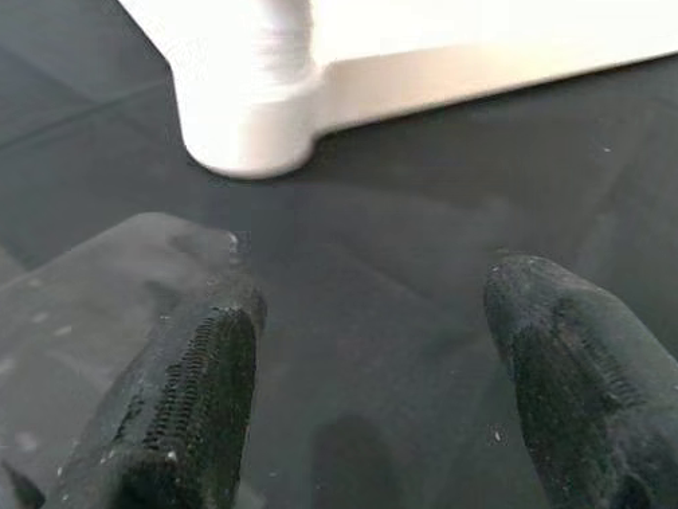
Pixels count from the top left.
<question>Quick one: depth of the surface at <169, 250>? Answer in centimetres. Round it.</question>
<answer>about 19 centimetres</answer>
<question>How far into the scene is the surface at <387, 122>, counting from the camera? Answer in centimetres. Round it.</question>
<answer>about 28 centimetres</answer>
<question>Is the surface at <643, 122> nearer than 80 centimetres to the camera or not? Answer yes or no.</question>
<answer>yes</answer>
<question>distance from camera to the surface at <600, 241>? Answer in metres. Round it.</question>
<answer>about 0.24 metres</answer>
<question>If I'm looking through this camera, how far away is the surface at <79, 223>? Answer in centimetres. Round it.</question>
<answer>about 20 centimetres</answer>
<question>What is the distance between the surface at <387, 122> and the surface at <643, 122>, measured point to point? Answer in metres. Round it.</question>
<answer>about 0.16 metres</answer>
